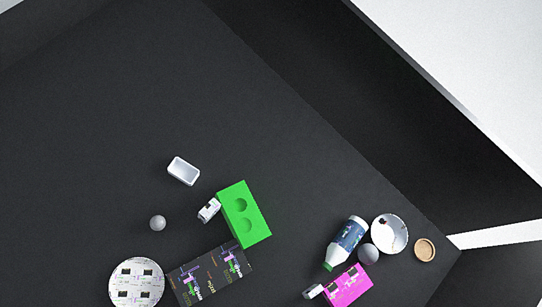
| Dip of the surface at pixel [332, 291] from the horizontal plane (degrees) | 0 deg |
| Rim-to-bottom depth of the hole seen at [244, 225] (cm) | 0.4 cm |
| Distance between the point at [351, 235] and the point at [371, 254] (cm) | 7.1 cm |
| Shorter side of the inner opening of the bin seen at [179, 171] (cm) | 4.0 cm |
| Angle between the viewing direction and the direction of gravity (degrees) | 21 deg |
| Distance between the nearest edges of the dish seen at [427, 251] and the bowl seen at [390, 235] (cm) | 4.2 cm |
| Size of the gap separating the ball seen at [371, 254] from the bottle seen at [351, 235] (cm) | 1.2 cm |
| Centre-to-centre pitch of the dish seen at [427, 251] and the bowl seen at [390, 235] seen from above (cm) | 12.4 cm |
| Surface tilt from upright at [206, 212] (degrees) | 89 deg |
